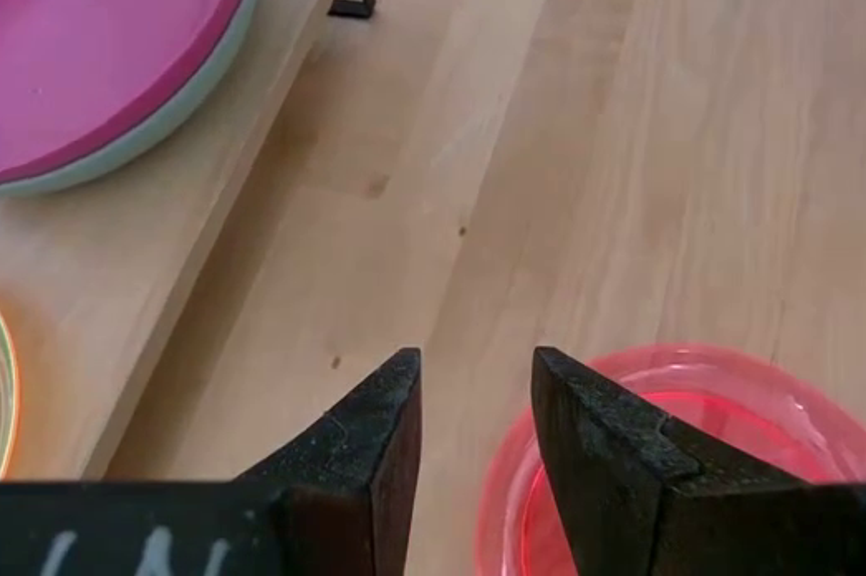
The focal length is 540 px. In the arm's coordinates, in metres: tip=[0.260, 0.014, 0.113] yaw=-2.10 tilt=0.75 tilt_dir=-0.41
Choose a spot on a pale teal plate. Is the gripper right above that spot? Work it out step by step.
Pale teal plate: pixel (133, 143)
Where the gripper would land: (488, 442)
Gap right in the picture ~ -0.132 m
Gap up in the picture ~ 0.106 m
Picture right, in the arm's axes = (cos(yaw), sin(yaw)) = (cos(-2.10), sin(-2.10)) = (-0.505, -0.863)
Picture up, in the arm's axes = (-sin(yaw), cos(yaw)) = (0.863, -0.505)
Move = gap right * picture right + gap up * picture up = -0.132 * (-0.505, -0.863) + 0.106 * (0.863, -0.505) = (0.158, 0.060) m
Target = tip + move = (0.260, 0.014) + (0.158, 0.060) = (0.418, 0.074) m
Length of the move = sqrt(0.158**2 + 0.060**2) = 0.169 m
Lined up (within 0.02 m)? 0.169 >= 0.02, so no
